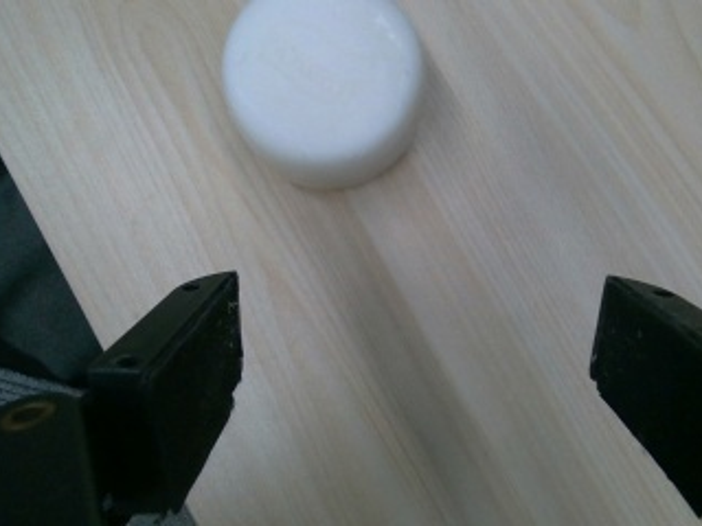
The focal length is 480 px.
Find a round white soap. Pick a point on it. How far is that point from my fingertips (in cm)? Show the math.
Where the fingertips would meet: pixel (407, 290), depth ~ 11.2 cm
Round white soap: pixel (323, 71), depth ~ 14.8 cm
Ahead = object depth - fingertip depth = 14.8 - 11.2 = 3.6 cm
Right of the fingertips ~ -2.3 cm
Down from the fingertips ~ -6.6 cm
Straight-line distance = sqrt(ahead**2 + right**2 + down**2) = sqrt(3.6**2 + (-2.3)**2 + (-6.6)**2) = 7.9 cm
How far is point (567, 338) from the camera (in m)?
0.18
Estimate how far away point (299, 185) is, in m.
0.17
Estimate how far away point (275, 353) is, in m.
0.18
